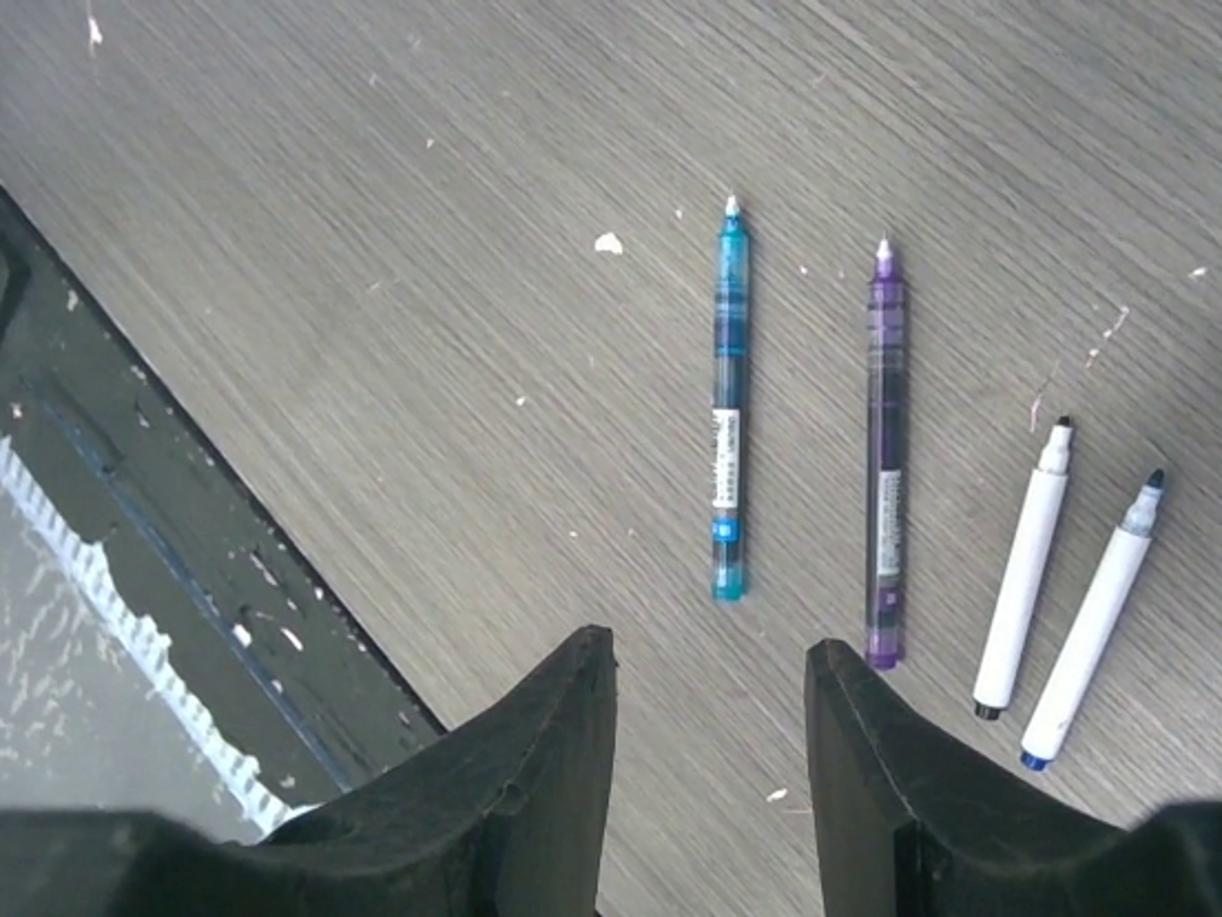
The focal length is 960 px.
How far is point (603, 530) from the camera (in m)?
0.325
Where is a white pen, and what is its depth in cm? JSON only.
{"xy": [995, 685], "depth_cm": 26.3}
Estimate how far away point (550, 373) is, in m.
0.324
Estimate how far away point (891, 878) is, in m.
0.069
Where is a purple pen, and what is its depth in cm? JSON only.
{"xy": [884, 289], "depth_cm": 25.9}
